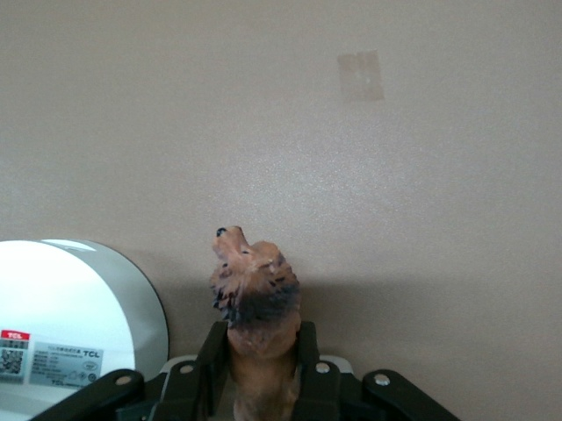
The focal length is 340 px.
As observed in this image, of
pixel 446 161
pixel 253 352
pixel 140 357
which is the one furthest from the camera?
pixel 446 161

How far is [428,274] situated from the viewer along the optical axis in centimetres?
18.0

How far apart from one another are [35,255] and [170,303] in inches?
2.70

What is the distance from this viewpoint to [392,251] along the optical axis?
7.16 inches

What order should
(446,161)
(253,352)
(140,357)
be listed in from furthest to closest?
(446,161)
(140,357)
(253,352)

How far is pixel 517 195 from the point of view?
18.0 centimetres

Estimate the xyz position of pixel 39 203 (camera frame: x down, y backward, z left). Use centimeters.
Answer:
(-0.7, -19.7, 14.3)

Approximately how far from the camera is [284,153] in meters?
0.190

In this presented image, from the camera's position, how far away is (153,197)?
0.193m

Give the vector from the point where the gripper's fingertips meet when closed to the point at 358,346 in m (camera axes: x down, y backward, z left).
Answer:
(0.008, -0.016, -0.050)

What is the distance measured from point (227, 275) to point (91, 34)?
180mm

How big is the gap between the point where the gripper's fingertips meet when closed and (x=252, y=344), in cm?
3.8

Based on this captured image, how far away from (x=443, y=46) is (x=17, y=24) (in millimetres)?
252

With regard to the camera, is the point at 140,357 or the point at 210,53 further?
the point at 210,53

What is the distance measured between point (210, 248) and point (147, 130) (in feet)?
0.256

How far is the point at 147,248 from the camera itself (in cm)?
19.1

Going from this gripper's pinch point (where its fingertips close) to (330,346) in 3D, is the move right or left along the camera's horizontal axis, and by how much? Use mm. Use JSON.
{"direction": "right", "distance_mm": 35}

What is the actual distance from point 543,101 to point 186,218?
205 mm

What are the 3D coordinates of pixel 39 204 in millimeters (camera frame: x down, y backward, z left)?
(-6, -197, 143)

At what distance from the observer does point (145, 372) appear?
0.163 m

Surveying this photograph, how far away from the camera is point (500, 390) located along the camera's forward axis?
173 millimetres

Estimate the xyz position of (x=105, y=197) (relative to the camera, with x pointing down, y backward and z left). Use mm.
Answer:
(-10, -195, 102)

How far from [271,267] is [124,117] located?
0.140 meters

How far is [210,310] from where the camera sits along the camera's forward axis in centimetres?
18.7

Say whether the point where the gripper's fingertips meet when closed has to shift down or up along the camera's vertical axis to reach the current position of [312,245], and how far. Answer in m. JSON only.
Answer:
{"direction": "up", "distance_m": 0.045}

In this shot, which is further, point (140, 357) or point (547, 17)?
point (547, 17)
